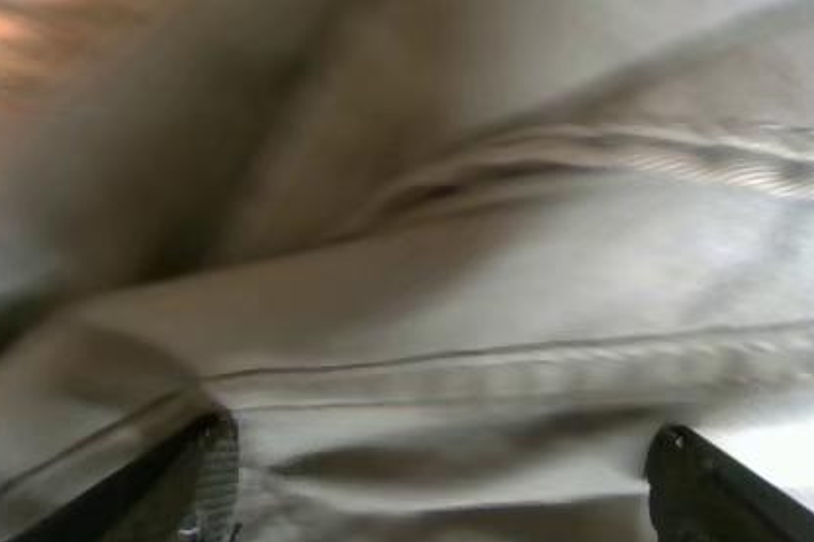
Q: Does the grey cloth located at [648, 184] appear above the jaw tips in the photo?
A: Yes.
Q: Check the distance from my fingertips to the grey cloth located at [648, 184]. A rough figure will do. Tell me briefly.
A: Around 5 centimeters, I'd say.
